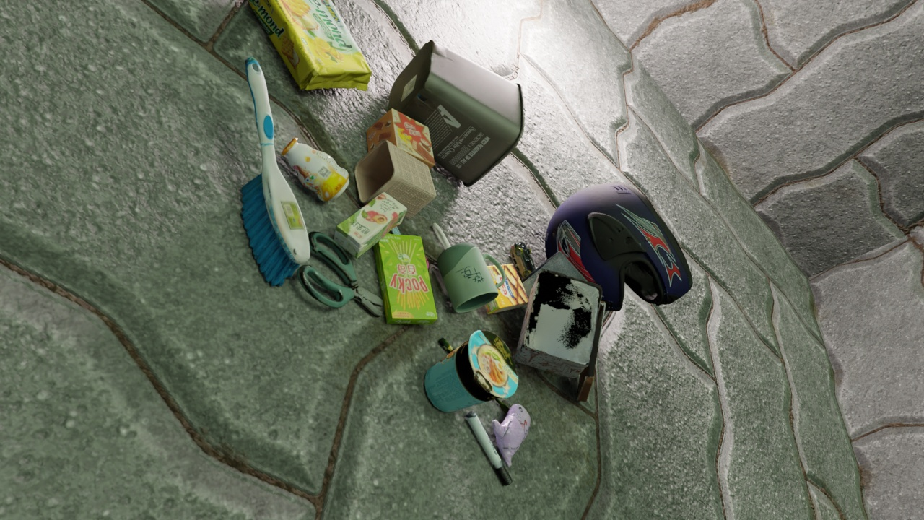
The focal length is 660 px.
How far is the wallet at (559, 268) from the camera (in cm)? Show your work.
Edge pixels: (524, 288), (581, 273)
Real size parallel to the image plane ≈ 12.2 cm
Size in the image = √((581 - 524)² + (288 - 273)²) = 59 px
Distance = focal length × real size / size in the image = 660 × 12.2 / 59 = 136.5 cm
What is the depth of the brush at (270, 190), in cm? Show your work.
Edge pixels: (247, 58), (305, 264)
Real size parallel to the image plane ≈ 30.1 cm
Size in the image = √((305 - 247)² + (264 - 58)²) = 214 px
Distance = focal length × real size / size in the image = 660 × 30.1 / 214 = 92.8 cm
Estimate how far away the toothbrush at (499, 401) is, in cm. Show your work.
Edge pixels: (439, 338), (508, 409)
Real size parallel to the image plane ≈ 17.0 cm
Size in the image = √((508 - 439)² + (409 - 338)²) = 99 px
Distance = focal length × real size / size in the image = 660 × 17.0 / 99 = 113.3 cm
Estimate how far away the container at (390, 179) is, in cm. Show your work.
Edge pixels: (359, 160), (428, 204)
Real size parallel to the image plane ≈ 14.3 cm
Size in the image = √((428 - 359)² + (204 - 160)²) = 82 px
Distance = focal length × real size / size in the image = 660 × 14.3 / 82 = 115.1 cm
